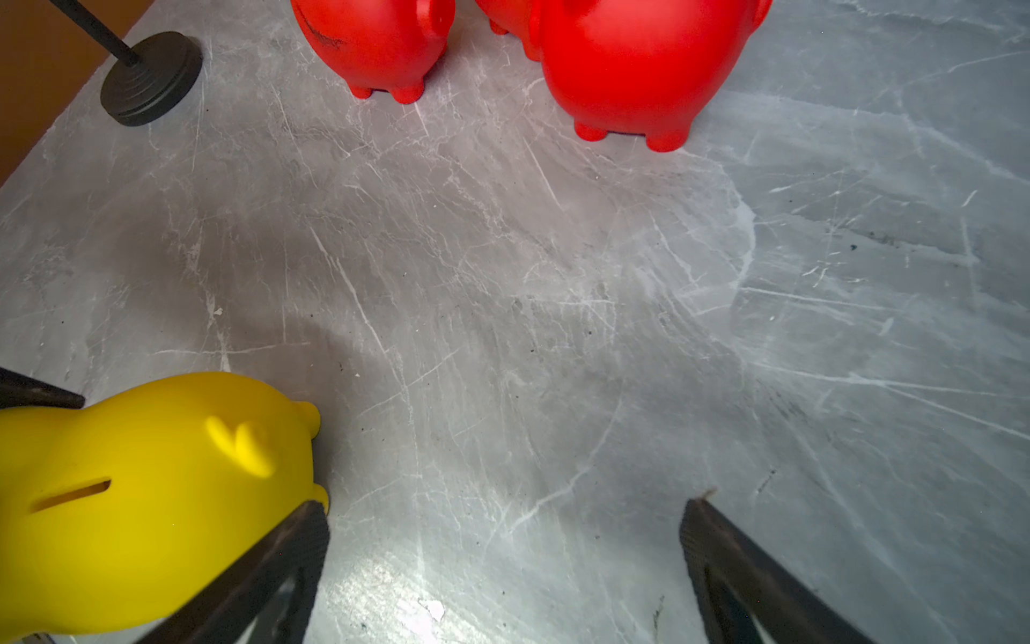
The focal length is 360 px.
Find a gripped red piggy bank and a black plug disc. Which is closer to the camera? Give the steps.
Gripped red piggy bank: at (381, 41), depth ≈ 24.8 cm
Black plug disc: at (141, 90), depth ≈ 37.3 cm
Comparison: 24.8 < 37.3
Answer: gripped red piggy bank
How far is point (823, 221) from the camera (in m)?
0.202
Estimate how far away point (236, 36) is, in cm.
40.0
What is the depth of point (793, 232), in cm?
20.3
